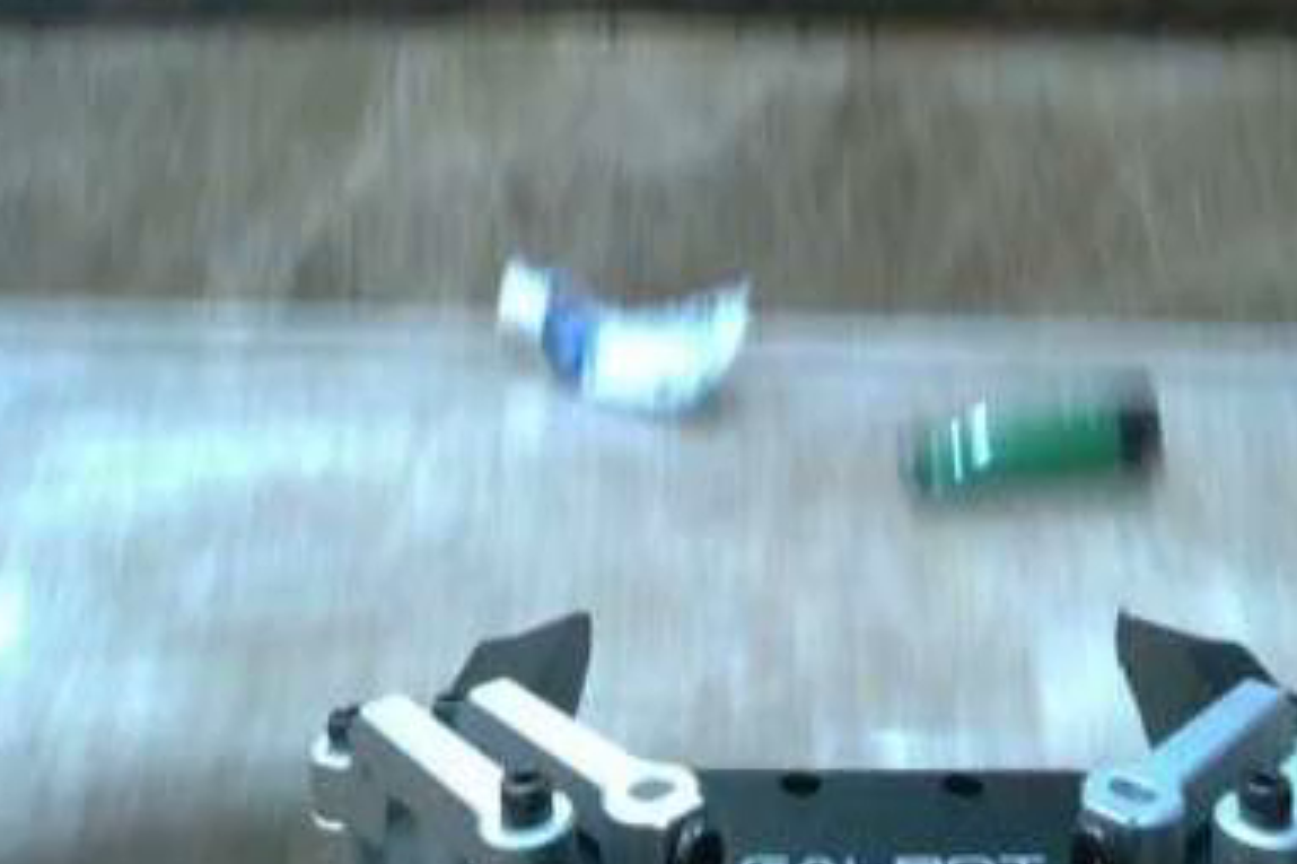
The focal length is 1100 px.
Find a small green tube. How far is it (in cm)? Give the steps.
Pixel: (997, 445)
Edge pixels: (906, 458), (1158, 425)
Size in pixels = sqrt((1158 - 906)^2 + (458 - 425)^2) = 254 px
True size ≈ 10.4 cm
Distance = focal length * true size / size in pixels = 1100 * 10.4 / 254 = 45.0 cm
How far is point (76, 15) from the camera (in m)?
0.643
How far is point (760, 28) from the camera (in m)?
0.622
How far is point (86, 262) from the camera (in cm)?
66.0
